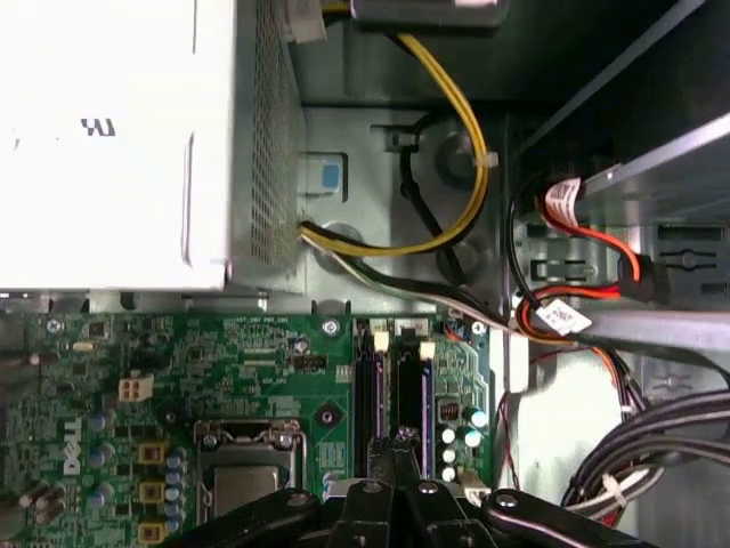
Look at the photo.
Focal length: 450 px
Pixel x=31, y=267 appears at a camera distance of 7.9 cm.
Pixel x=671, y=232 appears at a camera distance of 23.4 cm.
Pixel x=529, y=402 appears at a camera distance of 23.8 cm.
